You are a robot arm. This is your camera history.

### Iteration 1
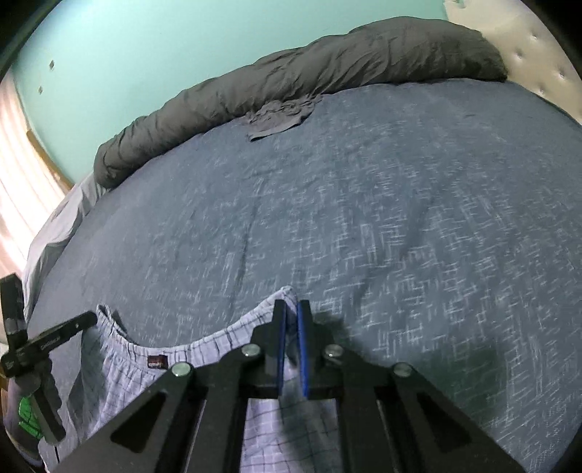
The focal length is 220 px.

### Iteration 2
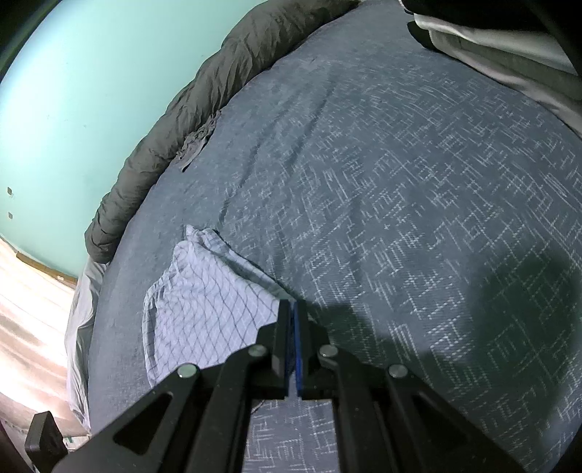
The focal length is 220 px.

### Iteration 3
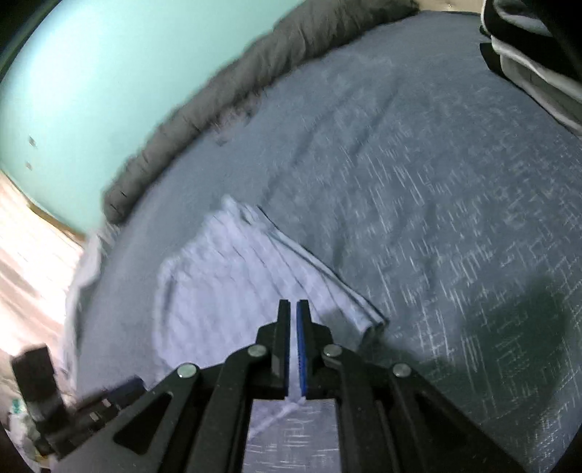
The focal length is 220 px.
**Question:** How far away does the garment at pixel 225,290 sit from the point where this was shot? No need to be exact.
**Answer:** roughly 21 centimeters

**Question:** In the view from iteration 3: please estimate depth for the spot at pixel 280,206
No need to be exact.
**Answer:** roughly 23 centimeters

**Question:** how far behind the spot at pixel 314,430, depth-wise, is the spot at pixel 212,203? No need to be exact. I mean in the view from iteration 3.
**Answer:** roughly 25 centimeters

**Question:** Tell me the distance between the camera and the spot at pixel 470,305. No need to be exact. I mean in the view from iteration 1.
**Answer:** roughly 12 centimeters

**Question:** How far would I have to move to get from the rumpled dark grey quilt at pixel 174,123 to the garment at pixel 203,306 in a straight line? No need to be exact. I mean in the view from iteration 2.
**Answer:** roughly 81 centimeters

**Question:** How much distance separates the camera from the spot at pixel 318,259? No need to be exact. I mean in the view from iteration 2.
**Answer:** roughly 16 centimeters

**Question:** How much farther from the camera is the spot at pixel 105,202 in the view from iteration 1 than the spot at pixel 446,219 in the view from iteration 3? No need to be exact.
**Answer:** 61 centimeters

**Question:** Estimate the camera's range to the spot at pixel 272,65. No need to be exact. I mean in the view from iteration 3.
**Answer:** roughly 56 centimeters

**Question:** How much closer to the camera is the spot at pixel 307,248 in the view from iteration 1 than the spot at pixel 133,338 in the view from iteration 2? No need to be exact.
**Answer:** 13 centimeters

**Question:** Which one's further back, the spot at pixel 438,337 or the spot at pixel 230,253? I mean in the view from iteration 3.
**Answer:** the spot at pixel 230,253

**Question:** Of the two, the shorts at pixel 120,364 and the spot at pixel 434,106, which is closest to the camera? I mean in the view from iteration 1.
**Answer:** the shorts at pixel 120,364

